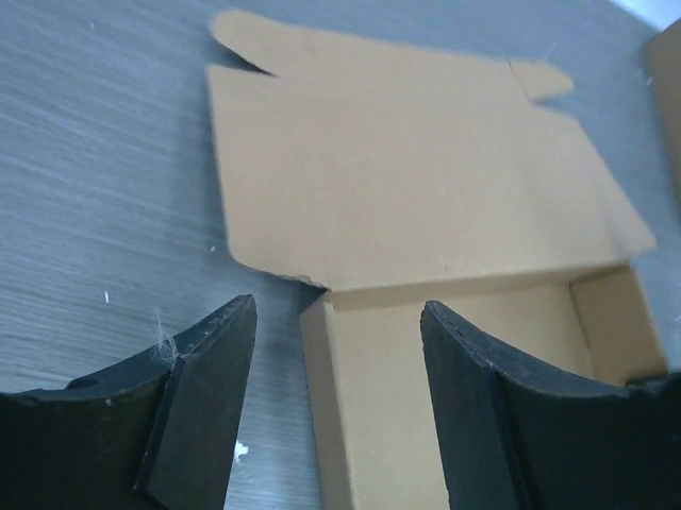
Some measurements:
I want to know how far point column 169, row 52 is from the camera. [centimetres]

It's about 30.3 cm away.

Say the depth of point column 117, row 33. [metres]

Maybe 0.293 m.

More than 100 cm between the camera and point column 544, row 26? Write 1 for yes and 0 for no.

0

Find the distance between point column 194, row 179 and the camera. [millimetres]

285 mm from the camera.

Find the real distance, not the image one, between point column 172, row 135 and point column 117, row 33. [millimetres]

I'd say 86 mm.

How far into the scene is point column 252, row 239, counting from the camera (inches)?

I'd estimate 9.3 in.

